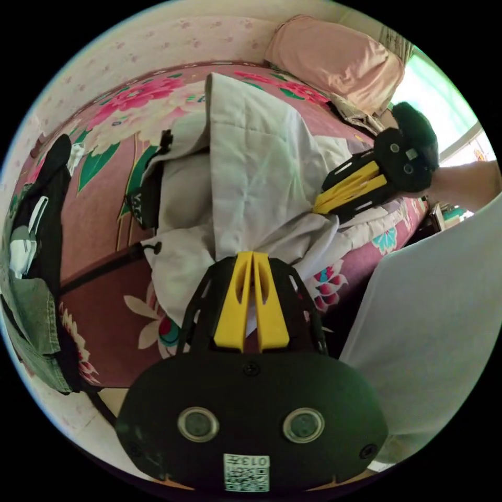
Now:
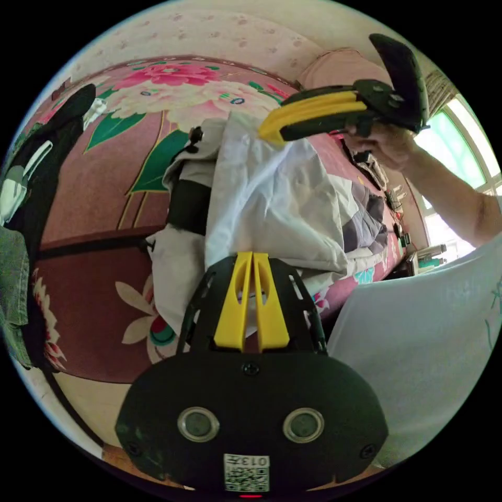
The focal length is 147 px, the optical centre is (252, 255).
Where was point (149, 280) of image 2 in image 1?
[150, 287]
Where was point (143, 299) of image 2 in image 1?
[148, 307]
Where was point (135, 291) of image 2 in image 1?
[140, 301]
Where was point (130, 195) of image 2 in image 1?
[121, 219]
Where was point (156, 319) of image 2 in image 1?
[162, 322]
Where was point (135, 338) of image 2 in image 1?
[148, 342]
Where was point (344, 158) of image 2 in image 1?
[335, 119]
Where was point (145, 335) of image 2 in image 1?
[156, 339]
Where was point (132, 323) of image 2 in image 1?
[143, 330]
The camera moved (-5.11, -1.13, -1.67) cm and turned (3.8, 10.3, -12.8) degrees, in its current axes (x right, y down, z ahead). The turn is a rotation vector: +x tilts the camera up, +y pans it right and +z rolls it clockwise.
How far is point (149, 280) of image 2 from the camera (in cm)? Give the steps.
Same point in image 1: (150, 287)
Lens distortion: too large to triangulate
Depth by eye ≈ 16.4 cm
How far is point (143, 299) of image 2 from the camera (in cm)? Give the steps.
Same point in image 1: (148, 307)
Lens distortion: too large to triangulate
Depth by eye ≈ 15.5 cm
